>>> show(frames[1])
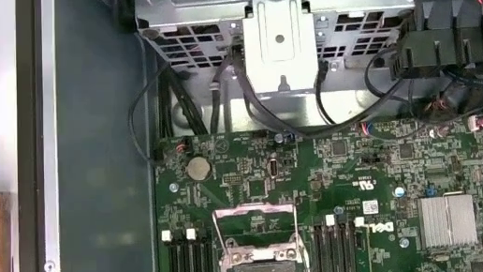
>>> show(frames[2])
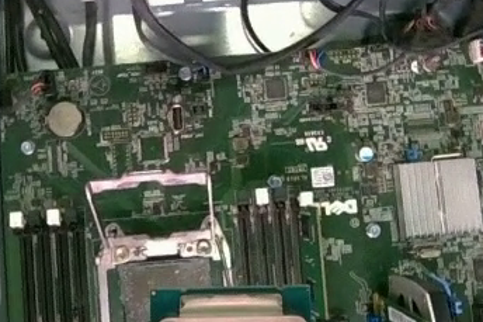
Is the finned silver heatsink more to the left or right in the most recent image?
right
